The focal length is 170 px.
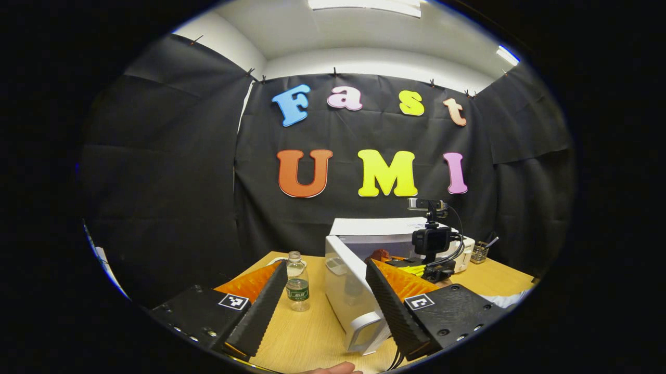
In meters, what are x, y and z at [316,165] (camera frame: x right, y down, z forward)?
(-0.074, -0.143, 0.872)

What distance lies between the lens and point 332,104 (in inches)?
35.02

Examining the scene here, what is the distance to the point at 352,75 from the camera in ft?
2.970

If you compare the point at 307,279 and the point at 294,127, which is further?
the point at 294,127

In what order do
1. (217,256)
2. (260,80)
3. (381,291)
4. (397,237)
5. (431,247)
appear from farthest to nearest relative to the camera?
(260,80) → (217,256) → (397,237) → (431,247) → (381,291)

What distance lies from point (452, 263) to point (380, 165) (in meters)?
0.727

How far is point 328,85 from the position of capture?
0.913 metres

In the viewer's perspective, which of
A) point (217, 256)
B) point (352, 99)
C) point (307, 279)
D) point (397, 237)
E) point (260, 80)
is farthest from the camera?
point (260, 80)

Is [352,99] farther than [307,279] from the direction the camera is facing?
Yes

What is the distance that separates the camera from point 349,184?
85.3 cm

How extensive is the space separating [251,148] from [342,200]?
654 millimetres

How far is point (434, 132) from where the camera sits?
0.825 m

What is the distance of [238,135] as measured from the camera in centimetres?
91.9

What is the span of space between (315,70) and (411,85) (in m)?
0.774

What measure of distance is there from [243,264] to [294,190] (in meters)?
0.661

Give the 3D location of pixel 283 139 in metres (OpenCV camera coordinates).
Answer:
(-0.271, -0.328, 0.900)

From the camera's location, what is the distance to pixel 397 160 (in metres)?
0.841

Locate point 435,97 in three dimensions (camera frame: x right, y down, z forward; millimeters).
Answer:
(759, -756, 838)

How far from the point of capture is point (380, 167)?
847mm

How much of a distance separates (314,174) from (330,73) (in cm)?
87.3

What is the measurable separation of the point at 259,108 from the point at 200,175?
0.632 metres

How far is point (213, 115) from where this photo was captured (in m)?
0.719

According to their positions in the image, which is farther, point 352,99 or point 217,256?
point 352,99
